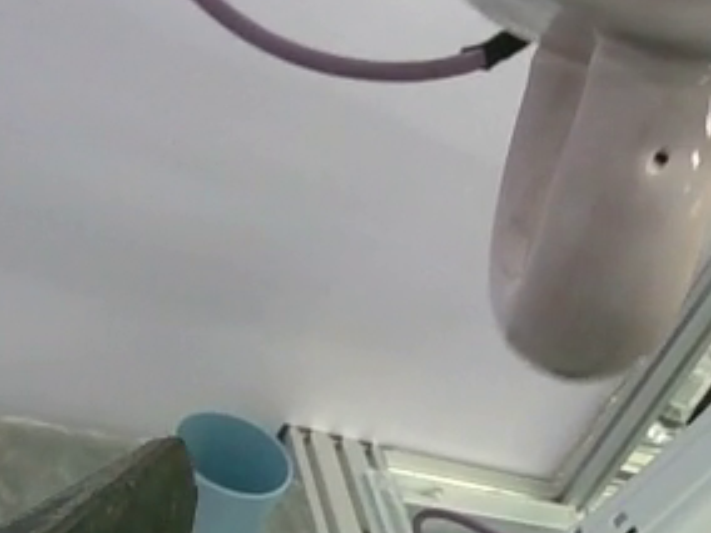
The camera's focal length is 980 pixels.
> What is the direct line distance between pixel x=269, y=188 and pixel x=474, y=83 (millimeters)?
approximately 165 millimetres
> What is the direct line distance between pixel x=607, y=529 and pixel x=28, y=216 (millimeters)?
approximately 424 millimetres
> What is the direct line distance between pixel x=569, y=484 and pixel x=379, y=56 (millimeters)?
approximately 477 millimetres
> Say whether pixel x=569, y=484 is located less than 1800 millimetres from the camera that shot this. Answer yes or no.
yes
> Is pixel x=474, y=83 nearer than 2000 millimetres to the camera or not? Answer yes or no.
yes
> Could you check if pixel x=214, y=76 is closer to the camera than 860 millimetres? Answer yes or no.
yes
